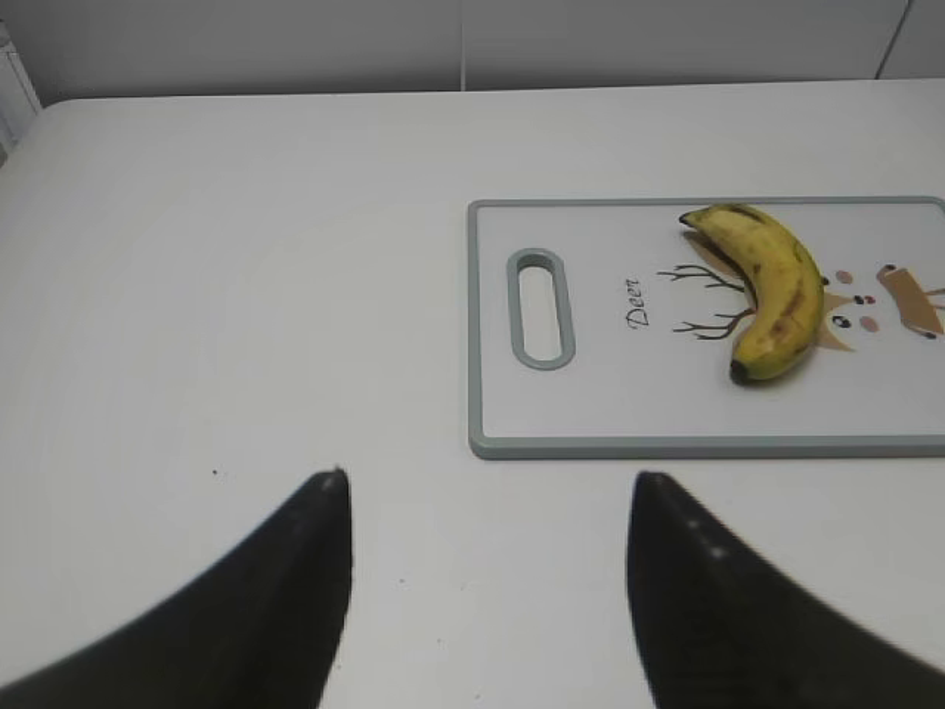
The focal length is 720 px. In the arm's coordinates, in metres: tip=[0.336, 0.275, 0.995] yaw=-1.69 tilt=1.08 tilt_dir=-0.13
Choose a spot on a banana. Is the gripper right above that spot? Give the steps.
Banana: at (783, 273)
Where the gripper would land: below the picture
Offset right in the picture: about 0.186 m
Offset up in the picture: about 0.269 m
Picture right, in the arm's axes = (cos(yaw), sin(yaw)) = (cos(-1.69), sin(-1.69)) = (-0.119, -0.993)
Picture up, in the arm's axes = (-sin(yaw), cos(yaw)) = (0.993, -0.119)
Move = offset right * picture right + offset up * picture up = 0.186 * (-0.119, -0.993) + 0.269 * (0.993, -0.119) = (0.245, -0.217) m
Target = tip + move = (0.336, 0.275) + (0.245, -0.217) = (0.581, 0.058) m
Distance to move = sqrt(0.245^2 + (-0.217)^2) = 0.327 m
Lined up (within 0.02 m)? 0.327 >= 0.02, so no
